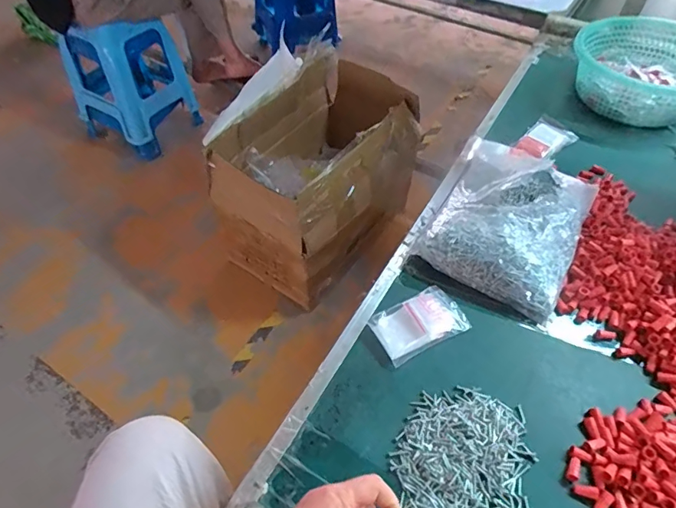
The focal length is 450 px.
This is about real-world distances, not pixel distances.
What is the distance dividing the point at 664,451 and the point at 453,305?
10.51 inches

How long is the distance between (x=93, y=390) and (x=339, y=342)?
1.118m

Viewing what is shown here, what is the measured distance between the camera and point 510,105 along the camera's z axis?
89.9 centimetres

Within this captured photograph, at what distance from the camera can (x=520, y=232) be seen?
1.986 feet

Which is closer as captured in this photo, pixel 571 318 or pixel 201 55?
pixel 571 318

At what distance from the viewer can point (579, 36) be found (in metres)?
0.886

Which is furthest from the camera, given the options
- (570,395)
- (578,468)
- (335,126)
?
(335,126)

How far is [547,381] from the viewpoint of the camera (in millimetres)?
537

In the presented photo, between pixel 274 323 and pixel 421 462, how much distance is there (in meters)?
1.009

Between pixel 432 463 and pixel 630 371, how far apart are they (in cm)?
28.0

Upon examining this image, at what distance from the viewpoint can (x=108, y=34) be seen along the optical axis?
1590 millimetres

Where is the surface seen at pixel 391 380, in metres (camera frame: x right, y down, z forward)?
(0.064, 0.151, 0.534)

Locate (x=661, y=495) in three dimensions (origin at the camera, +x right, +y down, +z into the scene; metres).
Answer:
(0.318, 0.237, 0.437)

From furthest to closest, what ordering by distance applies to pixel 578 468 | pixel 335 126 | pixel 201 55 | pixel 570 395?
1. pixel 201 55
2. pixel 335 126
3. pixel 570 395
4. pixel 578 468

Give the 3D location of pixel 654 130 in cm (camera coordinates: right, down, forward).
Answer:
(59.4, -23.1, 83.5)

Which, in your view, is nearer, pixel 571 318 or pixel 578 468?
pixel 578 468

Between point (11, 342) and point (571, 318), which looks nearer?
point (571, 318)

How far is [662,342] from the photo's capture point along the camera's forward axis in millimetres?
541

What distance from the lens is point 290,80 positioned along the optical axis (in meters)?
1.443

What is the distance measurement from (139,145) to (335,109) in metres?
0.846

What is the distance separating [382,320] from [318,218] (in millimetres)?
644

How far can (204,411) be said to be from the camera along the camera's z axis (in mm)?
1235

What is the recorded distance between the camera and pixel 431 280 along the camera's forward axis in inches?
24.75
